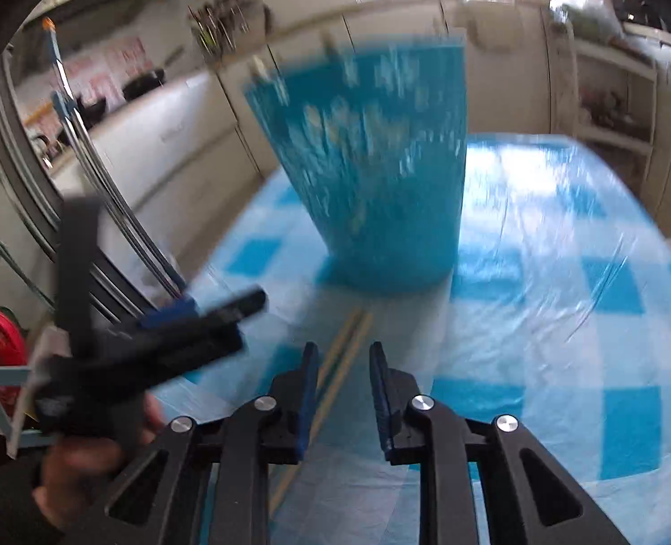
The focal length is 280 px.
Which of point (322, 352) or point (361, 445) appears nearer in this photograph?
point (361, 445)

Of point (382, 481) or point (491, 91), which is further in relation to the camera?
point (491, 91)

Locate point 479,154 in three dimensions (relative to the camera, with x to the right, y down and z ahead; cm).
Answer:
(18.1, -15.2, 29.4)

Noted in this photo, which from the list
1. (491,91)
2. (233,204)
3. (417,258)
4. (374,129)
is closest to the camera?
(374,129)

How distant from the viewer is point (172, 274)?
582 mm

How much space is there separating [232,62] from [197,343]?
1417 mm

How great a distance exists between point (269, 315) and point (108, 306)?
1.117ft

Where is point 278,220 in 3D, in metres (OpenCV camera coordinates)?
(-0.067, -0.060, 0.313)

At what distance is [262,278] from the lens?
0.250 meters

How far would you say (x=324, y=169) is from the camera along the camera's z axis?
0.411 feet

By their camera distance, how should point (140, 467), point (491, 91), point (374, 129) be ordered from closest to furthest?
point (140, 467), point (374, 129), point (491, 91)

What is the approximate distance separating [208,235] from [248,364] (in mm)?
1214

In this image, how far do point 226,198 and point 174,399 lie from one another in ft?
4.308

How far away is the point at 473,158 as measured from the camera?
0.957 feet

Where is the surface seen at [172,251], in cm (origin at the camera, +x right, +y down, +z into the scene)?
(-70.6, -9.6, 105.1)

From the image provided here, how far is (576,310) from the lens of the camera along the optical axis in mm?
132

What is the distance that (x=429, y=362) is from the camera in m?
0.151

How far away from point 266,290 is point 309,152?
0.146 meters

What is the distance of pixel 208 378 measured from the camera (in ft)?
0.613

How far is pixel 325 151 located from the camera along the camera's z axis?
116 millimetres

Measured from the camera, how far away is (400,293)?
0.190 metres

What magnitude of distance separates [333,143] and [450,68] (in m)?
0.066

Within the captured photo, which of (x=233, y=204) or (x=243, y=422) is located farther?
(x=233, y=204)
